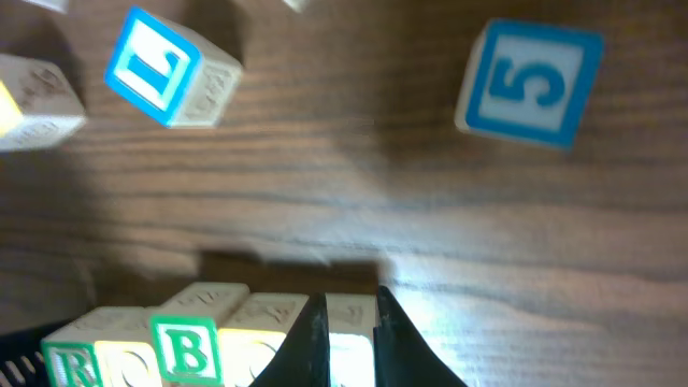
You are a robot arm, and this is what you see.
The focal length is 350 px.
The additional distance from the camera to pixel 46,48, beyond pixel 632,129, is 5 centimeters.
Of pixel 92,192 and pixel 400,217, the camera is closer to pixel 400,217.
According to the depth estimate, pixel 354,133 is 14 centimeters from the camera.
